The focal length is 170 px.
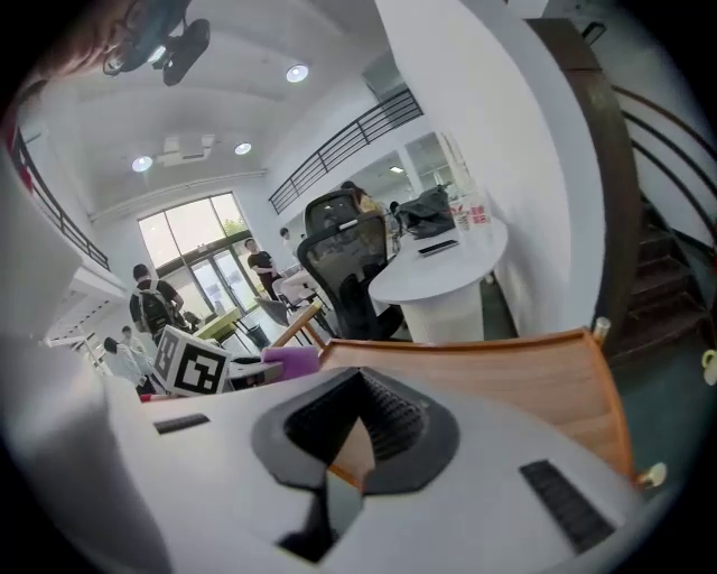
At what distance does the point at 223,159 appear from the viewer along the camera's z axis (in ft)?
12.388

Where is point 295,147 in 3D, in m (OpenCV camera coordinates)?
(-2.016, -4.207, 4.218)

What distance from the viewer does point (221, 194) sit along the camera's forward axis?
4276 mm

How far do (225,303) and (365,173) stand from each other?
18.196ft

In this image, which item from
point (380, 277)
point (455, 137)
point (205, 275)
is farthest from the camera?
point (205, 275)

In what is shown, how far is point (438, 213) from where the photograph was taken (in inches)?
33.10

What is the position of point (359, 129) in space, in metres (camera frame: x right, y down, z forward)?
(-0.033, -3.855, 3.378)

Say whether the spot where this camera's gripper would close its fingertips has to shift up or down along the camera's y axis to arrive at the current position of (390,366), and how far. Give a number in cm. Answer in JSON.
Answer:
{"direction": "down", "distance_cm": 12.8}

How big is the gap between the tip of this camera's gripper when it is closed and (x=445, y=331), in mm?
446

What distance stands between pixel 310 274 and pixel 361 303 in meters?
0.308

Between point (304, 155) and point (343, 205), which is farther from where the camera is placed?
point (304, 155)

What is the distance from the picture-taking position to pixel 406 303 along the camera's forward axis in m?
0.408

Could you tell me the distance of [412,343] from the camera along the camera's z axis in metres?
0.362

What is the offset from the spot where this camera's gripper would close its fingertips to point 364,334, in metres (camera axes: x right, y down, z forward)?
(0.030, 0.219, 0.767)

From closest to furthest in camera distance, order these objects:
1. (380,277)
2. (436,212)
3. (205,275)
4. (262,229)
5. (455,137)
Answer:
(380,277)
(436,212)
(455,137)
(205,275)
(262,229)

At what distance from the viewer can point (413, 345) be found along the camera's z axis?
354mm

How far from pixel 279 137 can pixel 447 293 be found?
679.2cm

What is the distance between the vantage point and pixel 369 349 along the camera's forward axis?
1.390ft

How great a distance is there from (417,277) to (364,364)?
288 mm

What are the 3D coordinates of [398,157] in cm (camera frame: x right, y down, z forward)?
(94.8, -315.0, 361.6)

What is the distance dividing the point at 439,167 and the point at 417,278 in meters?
4.336

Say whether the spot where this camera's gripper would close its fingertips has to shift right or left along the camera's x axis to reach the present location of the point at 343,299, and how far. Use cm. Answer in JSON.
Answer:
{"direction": "left", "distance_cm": 8.1}

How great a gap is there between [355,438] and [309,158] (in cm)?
580.9

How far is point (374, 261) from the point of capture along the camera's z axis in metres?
0.936

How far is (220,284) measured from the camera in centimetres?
428.0

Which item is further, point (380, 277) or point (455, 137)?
point (455, 137)

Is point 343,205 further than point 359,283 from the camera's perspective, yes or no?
No
